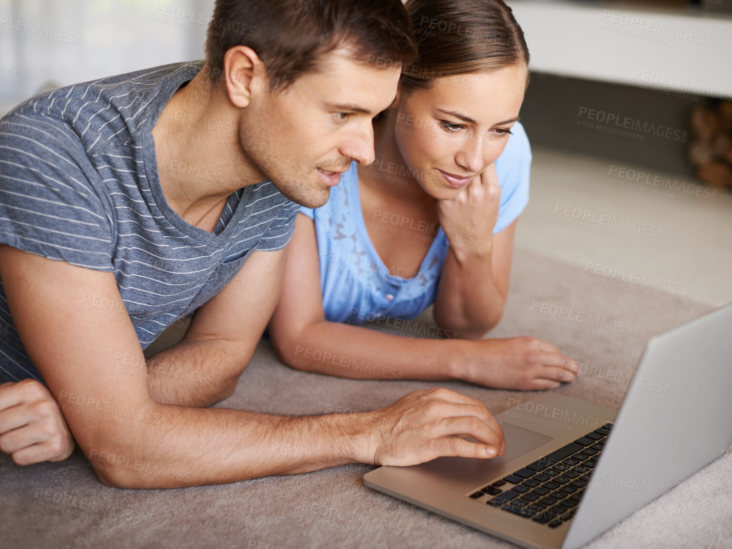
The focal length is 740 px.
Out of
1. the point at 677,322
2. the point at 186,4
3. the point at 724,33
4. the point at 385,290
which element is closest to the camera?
the point at 385,290

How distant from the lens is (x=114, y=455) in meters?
0.96

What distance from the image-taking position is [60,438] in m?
0.97

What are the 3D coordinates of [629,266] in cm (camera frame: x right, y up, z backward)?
(83, 3, -231)

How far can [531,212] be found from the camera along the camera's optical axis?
9.59ft

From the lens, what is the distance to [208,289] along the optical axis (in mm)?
1223

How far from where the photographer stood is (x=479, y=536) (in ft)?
3.10

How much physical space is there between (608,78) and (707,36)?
1.30 ft

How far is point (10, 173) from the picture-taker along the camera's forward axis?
90 centimetres

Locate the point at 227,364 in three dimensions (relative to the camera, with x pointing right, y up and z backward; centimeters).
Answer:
(-24, -16, -127)

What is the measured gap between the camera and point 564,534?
0.89 metres

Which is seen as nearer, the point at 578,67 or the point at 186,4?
the point at 578,67

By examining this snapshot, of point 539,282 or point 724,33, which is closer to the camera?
point 539,282

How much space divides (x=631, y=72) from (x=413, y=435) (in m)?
2.36

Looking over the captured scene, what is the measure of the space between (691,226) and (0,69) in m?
3.09

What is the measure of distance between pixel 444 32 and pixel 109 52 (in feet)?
9.82

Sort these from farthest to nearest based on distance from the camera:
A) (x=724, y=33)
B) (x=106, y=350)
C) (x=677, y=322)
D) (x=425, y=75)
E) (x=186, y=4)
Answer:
(x=186, y=4) → (x=724, y=33) → (x=677, y=322) → (x=425, y=75) → (x=106, y=350)

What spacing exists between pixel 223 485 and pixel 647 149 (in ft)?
11.1

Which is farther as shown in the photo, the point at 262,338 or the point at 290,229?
the point at 262,338

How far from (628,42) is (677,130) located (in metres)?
0.98

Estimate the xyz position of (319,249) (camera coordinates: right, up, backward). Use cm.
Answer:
(-9, 5, -146)

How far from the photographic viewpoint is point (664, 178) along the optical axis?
3.65 m

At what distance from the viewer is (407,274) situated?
1.58 metres
